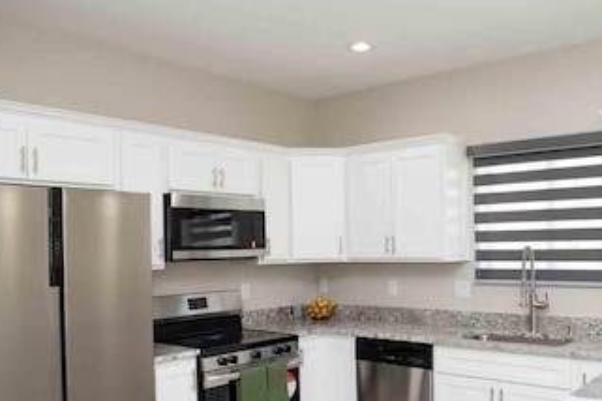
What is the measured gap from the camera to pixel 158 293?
4.03 meters

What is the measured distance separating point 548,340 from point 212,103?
113 inches

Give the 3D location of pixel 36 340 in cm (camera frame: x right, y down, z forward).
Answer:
(-114, 62, 272)

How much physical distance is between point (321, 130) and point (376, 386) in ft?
7.69

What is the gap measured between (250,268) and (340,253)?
695 millimetres

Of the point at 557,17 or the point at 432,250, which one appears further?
the point at 432,250

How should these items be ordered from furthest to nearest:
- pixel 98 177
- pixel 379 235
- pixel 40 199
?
pixel 379 235, pixel 98 177, pixel 40 199

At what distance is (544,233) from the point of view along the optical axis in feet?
12.5

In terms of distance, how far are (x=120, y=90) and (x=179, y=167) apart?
2.14 ft

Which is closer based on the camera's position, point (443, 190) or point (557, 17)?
point (557, 17)

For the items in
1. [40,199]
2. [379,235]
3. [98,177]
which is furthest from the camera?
[379,235]

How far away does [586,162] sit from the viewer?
12.0 feet

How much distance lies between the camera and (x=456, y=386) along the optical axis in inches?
137

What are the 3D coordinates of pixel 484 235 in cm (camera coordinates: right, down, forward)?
(131, 25, 409)

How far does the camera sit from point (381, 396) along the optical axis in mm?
3841

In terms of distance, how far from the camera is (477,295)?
404cm

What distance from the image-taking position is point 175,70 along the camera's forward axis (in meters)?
4.37

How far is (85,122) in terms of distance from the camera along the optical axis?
3446 millimetres

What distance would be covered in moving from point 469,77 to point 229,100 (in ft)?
5.87

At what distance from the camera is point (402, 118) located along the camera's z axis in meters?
4.65

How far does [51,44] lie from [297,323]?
2.46 m

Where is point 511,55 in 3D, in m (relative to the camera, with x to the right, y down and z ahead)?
(1.41, -0.97, 3.95)
